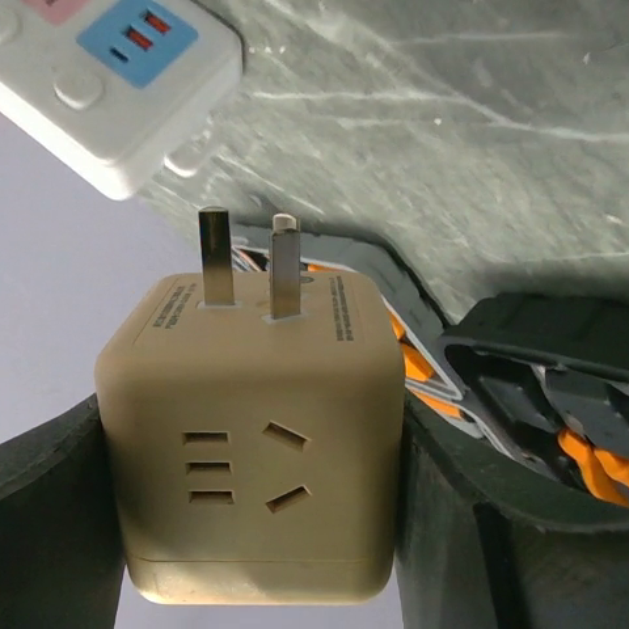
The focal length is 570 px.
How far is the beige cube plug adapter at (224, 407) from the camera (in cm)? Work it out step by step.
Real size ≈ 5.5 cm
Opposite edges: (100, 407), (401, 407)
Size in the image = 401 − 100 = 301 px
Depth = focal length × real size / size in the image = 570 × 5.5 / 301 = 10.4 cm
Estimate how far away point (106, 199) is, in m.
0.58
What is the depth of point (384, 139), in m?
0.21
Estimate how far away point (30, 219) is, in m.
0.55
